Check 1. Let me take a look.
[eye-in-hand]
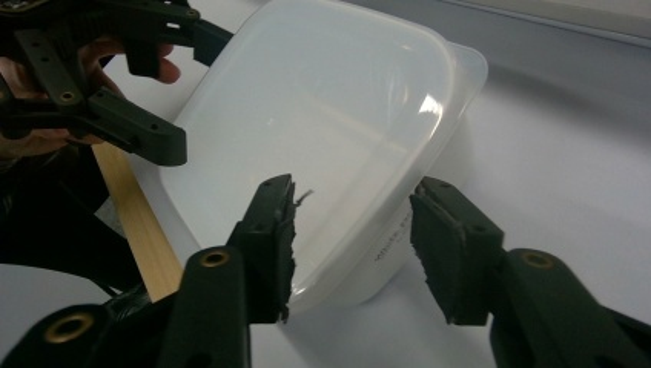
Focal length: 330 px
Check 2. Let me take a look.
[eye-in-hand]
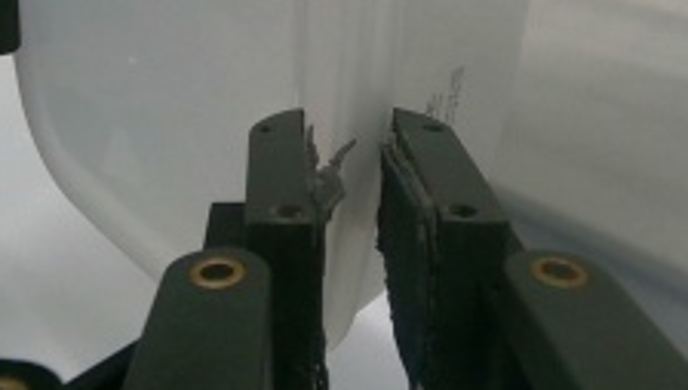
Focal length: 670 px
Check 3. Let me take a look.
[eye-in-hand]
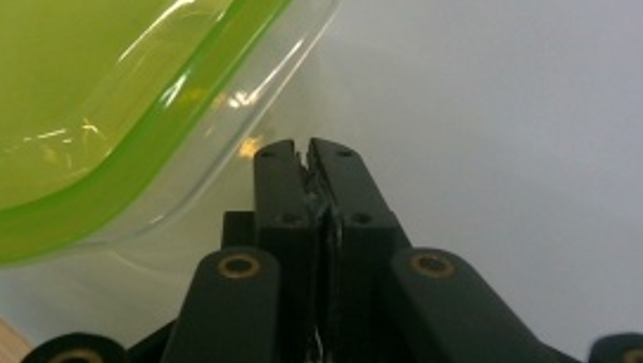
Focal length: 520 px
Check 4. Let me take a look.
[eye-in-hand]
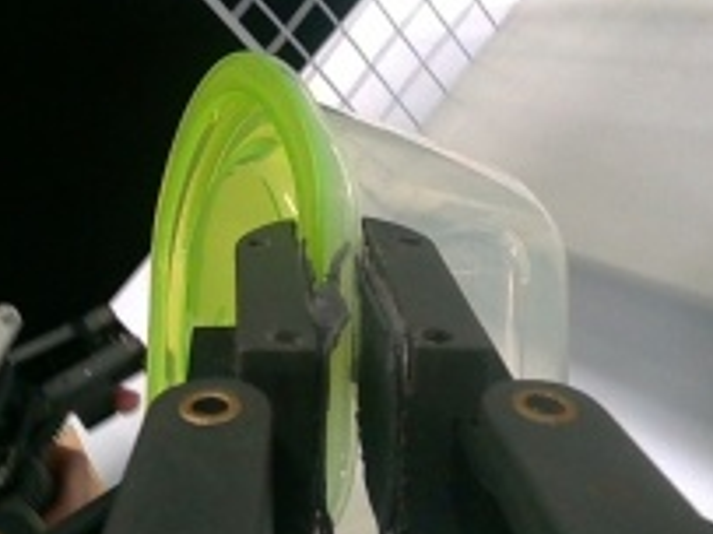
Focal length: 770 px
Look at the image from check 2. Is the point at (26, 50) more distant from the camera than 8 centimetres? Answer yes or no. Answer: yes
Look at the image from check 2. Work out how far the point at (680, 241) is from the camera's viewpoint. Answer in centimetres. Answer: 25.4 centimetres
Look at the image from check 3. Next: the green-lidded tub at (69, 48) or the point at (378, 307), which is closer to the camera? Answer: the point at (378, 307)
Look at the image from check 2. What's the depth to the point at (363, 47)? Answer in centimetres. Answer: 10.1 centimetres
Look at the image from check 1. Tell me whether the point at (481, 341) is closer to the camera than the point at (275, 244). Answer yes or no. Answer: no
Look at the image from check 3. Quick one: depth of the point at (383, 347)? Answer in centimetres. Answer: 7.5 centimetres
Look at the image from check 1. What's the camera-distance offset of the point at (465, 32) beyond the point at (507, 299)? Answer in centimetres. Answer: 13.1 centimetres
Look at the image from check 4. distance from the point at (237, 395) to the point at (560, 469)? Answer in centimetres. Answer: 3.0 centimetres
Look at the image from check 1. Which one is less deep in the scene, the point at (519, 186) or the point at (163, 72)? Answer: the point at (519, 186)
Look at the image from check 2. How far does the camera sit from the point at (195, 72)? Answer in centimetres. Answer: 14.9 centimetres
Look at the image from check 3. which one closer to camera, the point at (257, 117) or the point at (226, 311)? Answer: the point at (226, 311)
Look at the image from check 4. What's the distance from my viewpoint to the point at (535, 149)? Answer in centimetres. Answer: 37.1 centimetres
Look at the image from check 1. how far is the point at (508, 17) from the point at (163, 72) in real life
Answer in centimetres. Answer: 21.2 centimetres
